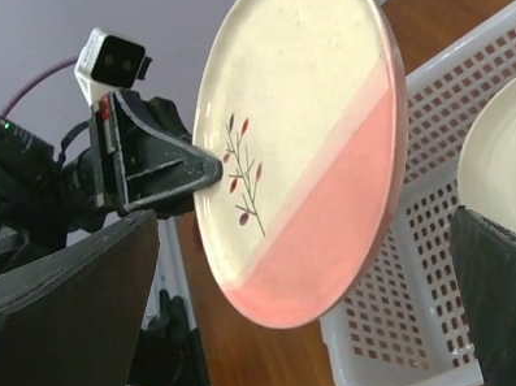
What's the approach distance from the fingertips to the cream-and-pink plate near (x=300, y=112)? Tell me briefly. 12.2 cm ahead.
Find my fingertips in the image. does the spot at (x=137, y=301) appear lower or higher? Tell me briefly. In the image, the spot at (x=137, y=301) appears lower than the fingertips.
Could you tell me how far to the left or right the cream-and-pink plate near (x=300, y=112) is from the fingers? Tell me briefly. Roughly 0.2 cm to the left for the cream-and-pink plate near (x=300, y=112).
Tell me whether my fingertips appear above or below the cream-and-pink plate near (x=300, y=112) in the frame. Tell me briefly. In the frame, the fingertips are below the cream-and-pink plate near (x=300, y=112).
